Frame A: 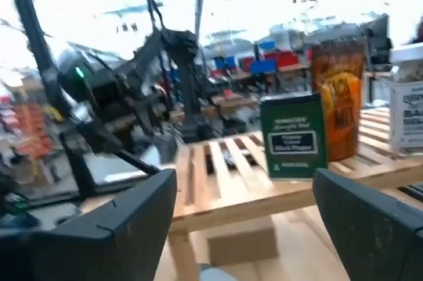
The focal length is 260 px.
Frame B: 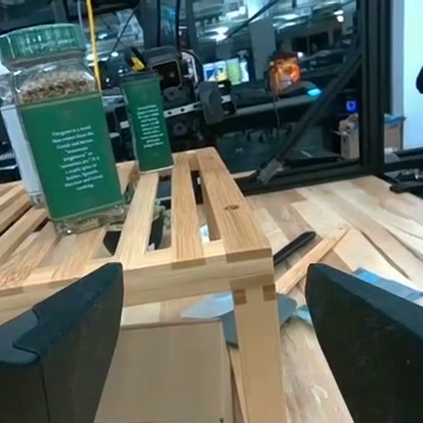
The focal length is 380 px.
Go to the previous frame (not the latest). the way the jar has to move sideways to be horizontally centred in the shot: left.
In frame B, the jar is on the left.
